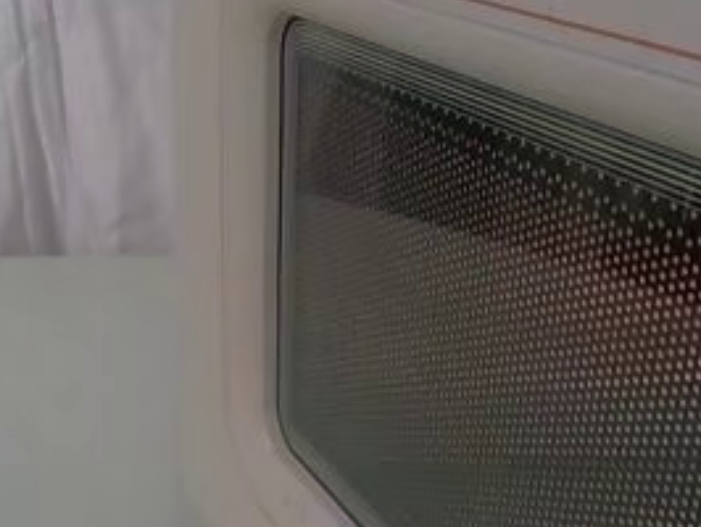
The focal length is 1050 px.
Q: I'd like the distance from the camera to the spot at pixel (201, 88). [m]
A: 0.306 metres or so.
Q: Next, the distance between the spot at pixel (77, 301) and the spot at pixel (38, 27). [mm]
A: It's about 189 millimetres.
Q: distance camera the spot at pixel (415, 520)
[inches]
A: About 10.4 inches from the camera.
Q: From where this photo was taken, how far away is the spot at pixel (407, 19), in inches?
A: I'd estimate 8.3 inches.
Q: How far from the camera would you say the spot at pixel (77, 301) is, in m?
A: Roughly 0.575 metres from the viewpoint.
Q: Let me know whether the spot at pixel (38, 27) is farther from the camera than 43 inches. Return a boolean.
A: False
